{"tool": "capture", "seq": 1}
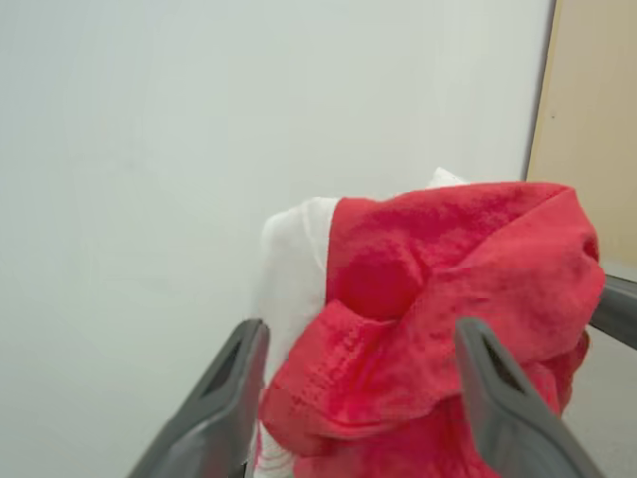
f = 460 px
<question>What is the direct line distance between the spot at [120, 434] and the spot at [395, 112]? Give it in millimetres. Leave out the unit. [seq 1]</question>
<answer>808</answer>
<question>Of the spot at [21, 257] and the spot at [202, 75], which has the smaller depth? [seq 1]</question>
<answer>spot at [21, 257]</answer>
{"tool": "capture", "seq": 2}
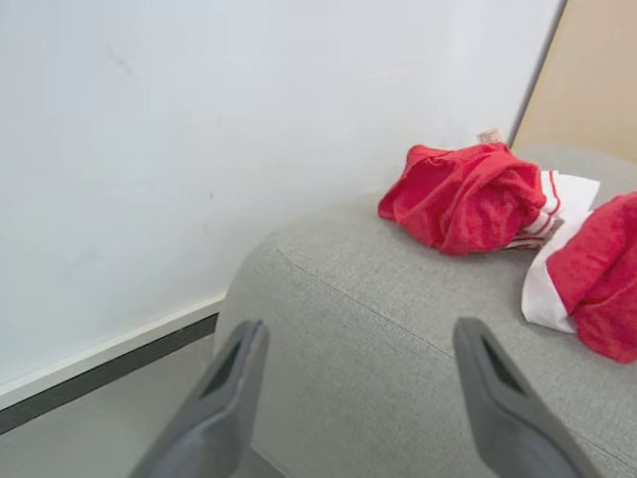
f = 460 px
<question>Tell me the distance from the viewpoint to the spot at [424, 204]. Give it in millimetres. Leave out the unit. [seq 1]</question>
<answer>162</answer>
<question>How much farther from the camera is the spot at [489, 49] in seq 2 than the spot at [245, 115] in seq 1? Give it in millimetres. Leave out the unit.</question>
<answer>472</answer>
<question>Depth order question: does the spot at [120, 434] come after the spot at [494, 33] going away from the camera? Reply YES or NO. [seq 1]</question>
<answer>NO</answer>
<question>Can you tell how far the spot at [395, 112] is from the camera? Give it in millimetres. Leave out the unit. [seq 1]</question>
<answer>1022</answer>
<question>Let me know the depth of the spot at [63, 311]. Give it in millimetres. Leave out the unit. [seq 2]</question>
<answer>579</answer>
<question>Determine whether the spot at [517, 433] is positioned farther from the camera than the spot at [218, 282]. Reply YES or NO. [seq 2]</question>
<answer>NO</answer>
